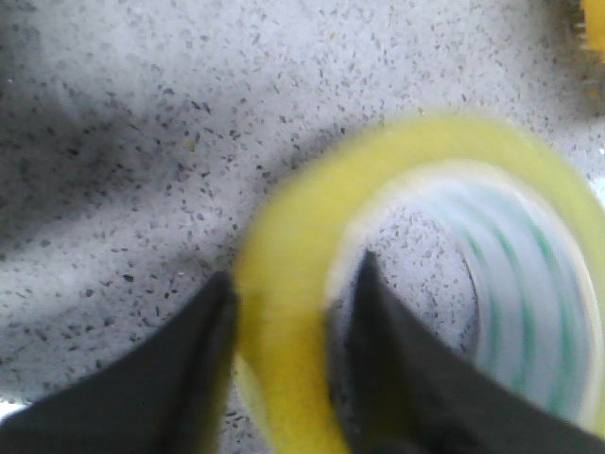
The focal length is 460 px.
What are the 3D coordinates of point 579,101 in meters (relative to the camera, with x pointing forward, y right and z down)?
(0.198, 0.117, -0.044)

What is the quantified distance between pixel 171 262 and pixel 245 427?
55mm

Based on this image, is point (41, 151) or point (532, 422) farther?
point (41, 151)

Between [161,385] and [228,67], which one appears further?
[228,67]

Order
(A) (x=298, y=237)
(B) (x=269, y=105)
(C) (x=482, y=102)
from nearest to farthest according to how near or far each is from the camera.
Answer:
1. (A) (x=298, y=237)
2. (B) (x=269, y=105)
3. (C) (x=482, y=102)

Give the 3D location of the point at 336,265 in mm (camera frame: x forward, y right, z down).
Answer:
(114, 8, 15)

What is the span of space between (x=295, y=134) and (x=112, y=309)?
7.9 centimetres

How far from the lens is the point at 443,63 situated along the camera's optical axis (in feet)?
0.590

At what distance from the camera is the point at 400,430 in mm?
79

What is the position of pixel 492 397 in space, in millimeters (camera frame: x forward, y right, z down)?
(72, 29, 30)

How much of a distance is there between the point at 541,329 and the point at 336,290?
80 mm

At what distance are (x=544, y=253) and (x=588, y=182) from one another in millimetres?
70

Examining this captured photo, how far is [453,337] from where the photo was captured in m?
0.169

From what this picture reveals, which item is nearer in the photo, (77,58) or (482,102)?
(77,58)

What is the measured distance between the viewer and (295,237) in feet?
0.377

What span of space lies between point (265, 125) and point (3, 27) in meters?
0.081

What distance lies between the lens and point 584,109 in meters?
0.199

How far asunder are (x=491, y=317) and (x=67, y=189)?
147 millimetres

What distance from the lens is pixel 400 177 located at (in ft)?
0.400

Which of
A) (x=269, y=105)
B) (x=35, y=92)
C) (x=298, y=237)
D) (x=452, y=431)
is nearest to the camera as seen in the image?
(x=452, y=431)

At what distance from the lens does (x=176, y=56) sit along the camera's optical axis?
0.149 meters

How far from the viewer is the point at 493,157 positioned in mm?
131

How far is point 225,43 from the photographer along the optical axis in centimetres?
15.5
